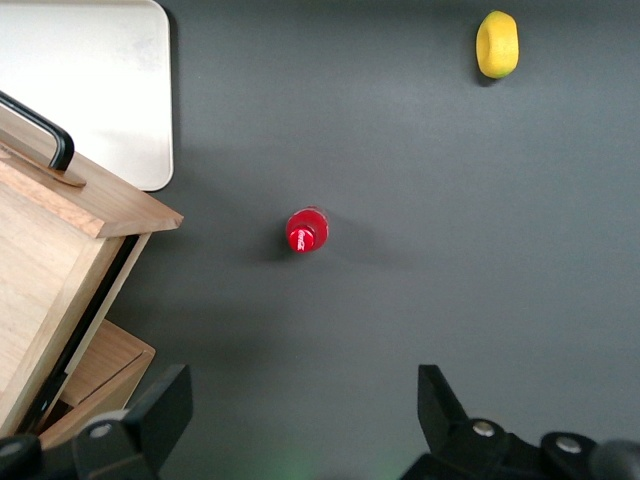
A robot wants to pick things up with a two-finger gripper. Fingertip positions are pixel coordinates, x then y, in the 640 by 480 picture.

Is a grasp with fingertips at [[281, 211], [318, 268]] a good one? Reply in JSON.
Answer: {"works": true}

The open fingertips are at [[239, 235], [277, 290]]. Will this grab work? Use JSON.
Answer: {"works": false, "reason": "misses"}

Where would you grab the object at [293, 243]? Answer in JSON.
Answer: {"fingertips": [[303, 205], [311, 266]]}

